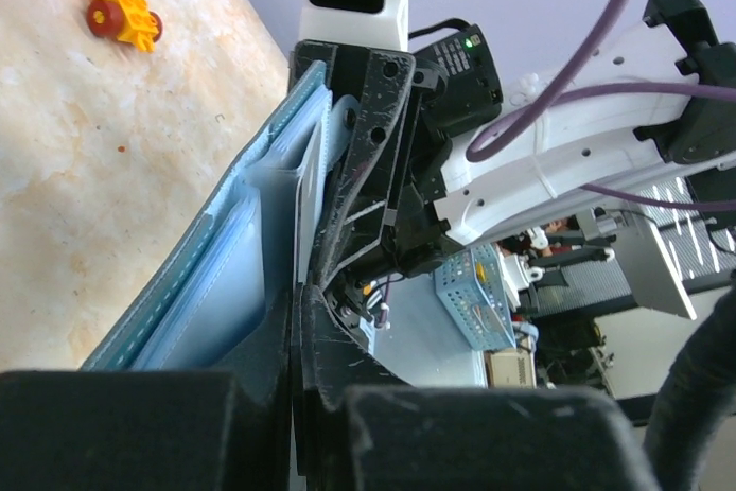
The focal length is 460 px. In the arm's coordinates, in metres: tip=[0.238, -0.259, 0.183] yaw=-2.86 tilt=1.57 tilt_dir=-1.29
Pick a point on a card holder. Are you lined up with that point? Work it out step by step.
Card holder: pixel (215, 313)
Where the gripper would land if lowered straight down: (36, 407)
Error right in the picture: about -0.040 m, ignoring height (the point only appears right of the landing spot because of the viewpoint)
Error up in the picture: about -0.028 m, ignoring height (the point only appears above the landing spot because of the viewpoint)
Picture right, in the arm's axes = (cos(yaw), sin(yaw)) = (cos(-2.86), sin(-2.86)) = (-0.961, -0.278)
Picture up, in the arm's axes = (-sin(yaw), cos(yaw)) = (0.278, -0.961)
Move = error right * picture right + error up * picture up = -0.040 * (-0.961, -0.278) + (-0.028) * (0.278, -0.961) = (0.031, 0.038) m
Target = tip + move = (0.238, -0.259) + (0.031, 0.038) = (0.269, -0.221) m
Distance to move = sqrt(0.031^2 + 0.038^2) = 0.049 m
Lined up (within 0.02 m)? 0.049 >= 0.02, so no
